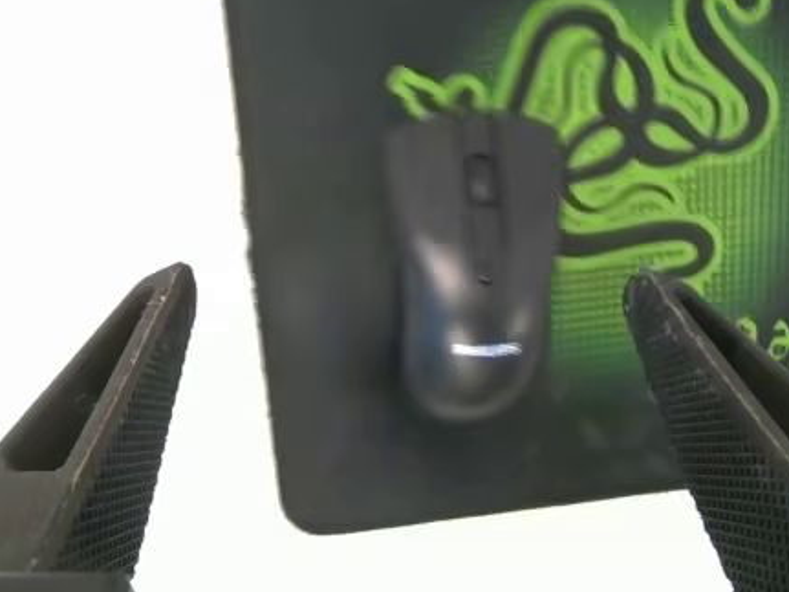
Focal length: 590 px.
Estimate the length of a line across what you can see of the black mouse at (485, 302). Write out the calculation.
Physical size ~ 11.0 cm
Endpoints: (472, 116), (494, 416)
Apparent size = sqrt((494 - 472)**2 + (416 - 116)**2) = 301 px
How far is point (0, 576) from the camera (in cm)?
6.1
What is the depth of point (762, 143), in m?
0.216
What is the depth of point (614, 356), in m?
0.228
